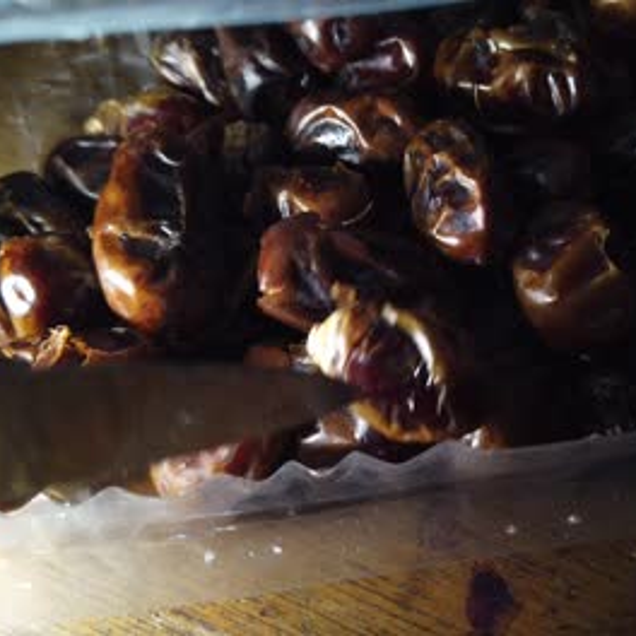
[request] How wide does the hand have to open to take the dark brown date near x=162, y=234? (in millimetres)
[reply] 23 mm.
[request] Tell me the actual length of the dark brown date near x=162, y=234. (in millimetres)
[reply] 35 mm.
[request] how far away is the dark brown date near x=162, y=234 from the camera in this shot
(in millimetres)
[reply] 268 mm.
